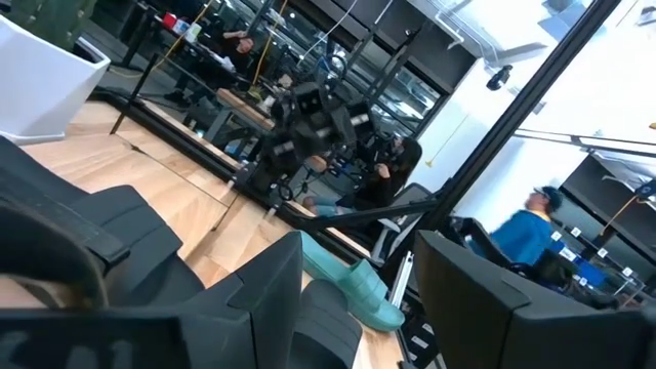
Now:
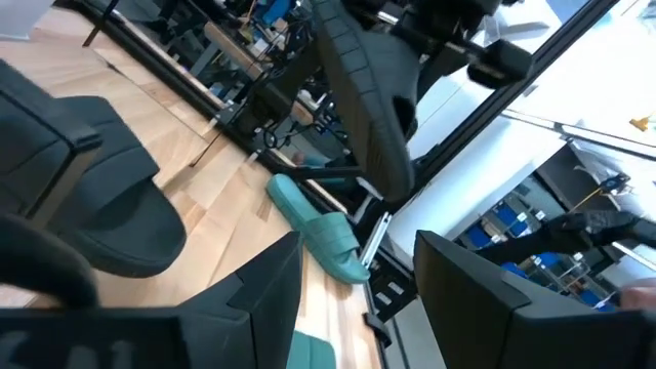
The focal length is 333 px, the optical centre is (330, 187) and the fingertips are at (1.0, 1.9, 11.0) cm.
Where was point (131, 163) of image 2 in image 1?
[156, 243]
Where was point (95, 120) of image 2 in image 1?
[123, 208]
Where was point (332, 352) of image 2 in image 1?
out of view
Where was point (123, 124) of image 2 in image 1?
[148, 206]
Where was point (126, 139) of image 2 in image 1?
[150, 222]
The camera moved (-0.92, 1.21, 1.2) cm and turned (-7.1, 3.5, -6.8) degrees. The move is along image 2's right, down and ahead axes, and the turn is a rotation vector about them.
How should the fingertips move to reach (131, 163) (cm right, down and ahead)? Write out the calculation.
Same point in image 1: (156, 243)
Lens distortion: small
Corrected for the turn = (156, 243) rotated by (7.1, -3.5, 6.8) degrees = (128, 180)
Parallax in y = 180 - 163 = 17 px
Pixels from centre = 180 - 187 = -7 px
Depth = (focal length · move down - pixels from centre · move ahead) / parallax = (333 · 1.21 - (-7) · 1.2) / 17 = (402.93 - (-8.4)) / 17 = 411.33 / 17 = 24.2 cm
Right of the camera = (x - centre x) · depth / focal length = (131 - 330) · 24.2 / 333 = -14.5 cm
Down from the camera = (y - centre y) · depth / focal length = (163 - 187) · 24.2 / 333 = -1.7 cm
Offset = (right, down, depth) - fingertips = (-14.5, -1.7, 24.2) - (1.0, 1.9, 11.0) = (-15.5, -3.6, 13.2) cm
Is that point where the fingertips would close? no
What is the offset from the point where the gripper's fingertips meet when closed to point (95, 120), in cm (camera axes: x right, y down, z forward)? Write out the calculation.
Same point in image 1: (123, 208)
Lens distortion: small
Corrected for the turn = (123, 208) rotated by (7.1, -3.5, 6.8) degrees = (94, 140)
Parallax in y = 140 - 120 = 20 px
Pixels from centre = 140 - 187 = -47 px
Depth = (focal length · move down - pixels from centre · move ahead) / parallax = (333 · 1.21 - (-47) · 1.2) / 20 = (402.93 - (-56.4)) / 20 = 459.33 / 20 = 23.0 cm
Right of the camera ≈ -16.5 cm
Down from the camera ≈ -4.7 cm
Offset = (right, down, depth) - fingertips = (-16.5, -4.7, 23.0) - (1.0, 1.9, 11.0) = (-17.5, -6.6, 12.0) cm
Is that point where the fingertips would close? no
